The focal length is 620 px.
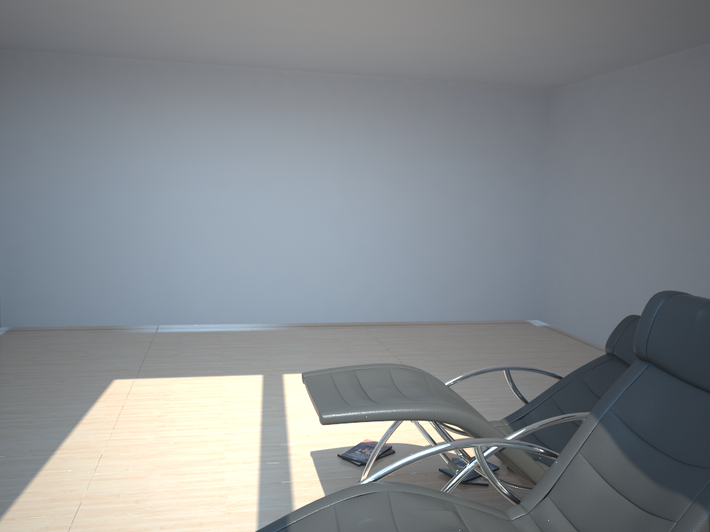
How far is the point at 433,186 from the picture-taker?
7497 millimetres

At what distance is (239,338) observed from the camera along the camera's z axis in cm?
667

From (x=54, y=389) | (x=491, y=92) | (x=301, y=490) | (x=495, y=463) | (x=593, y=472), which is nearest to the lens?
(x=593, y=472)

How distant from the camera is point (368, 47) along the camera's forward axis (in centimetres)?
578

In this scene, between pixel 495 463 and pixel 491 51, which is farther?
pixel 491 51

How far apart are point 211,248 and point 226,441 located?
3451mm

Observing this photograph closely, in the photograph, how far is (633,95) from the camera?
6.18 m

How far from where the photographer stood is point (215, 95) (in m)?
6.84

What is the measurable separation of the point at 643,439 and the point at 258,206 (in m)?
5.49

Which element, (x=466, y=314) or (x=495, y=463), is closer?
(x=495, y=463)

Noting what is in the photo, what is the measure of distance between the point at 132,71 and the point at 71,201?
5.06 feet

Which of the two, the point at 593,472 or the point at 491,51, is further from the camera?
the point at 491,51

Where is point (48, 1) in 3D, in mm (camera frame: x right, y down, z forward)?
(-2286, -1973, 4634)

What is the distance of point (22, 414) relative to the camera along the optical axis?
4283 mm

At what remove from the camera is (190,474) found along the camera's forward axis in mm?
3473

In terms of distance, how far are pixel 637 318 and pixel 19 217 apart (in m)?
6.05

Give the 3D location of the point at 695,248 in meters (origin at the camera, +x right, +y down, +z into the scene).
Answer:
(2.94, -0.15, 5.36)

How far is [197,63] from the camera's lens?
675cm

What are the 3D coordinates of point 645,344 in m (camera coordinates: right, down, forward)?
(1.11, 0.30, 2.37)

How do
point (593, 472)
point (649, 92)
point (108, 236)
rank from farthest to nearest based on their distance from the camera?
point (108, 236) → point (649, 92) → point (593, 472)

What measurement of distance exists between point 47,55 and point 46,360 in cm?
317

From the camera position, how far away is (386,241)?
7.46 metres

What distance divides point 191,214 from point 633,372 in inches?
216
